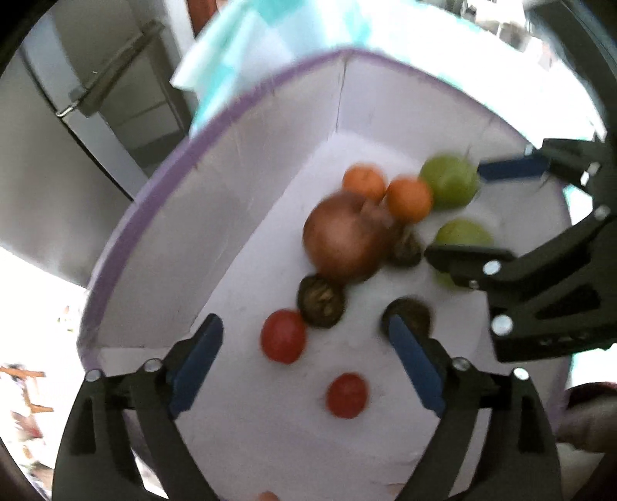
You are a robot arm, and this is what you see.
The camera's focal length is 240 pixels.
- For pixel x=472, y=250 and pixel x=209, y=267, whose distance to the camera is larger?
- pixel x=209, y=267
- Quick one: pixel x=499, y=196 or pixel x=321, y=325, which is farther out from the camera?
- pixel x=499, y=196
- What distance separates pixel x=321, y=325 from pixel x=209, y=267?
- 94 mm
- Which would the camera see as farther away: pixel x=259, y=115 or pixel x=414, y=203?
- pixel x=414, y=203
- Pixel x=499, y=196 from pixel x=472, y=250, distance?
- 189 mm
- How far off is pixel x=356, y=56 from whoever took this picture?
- 158 mm
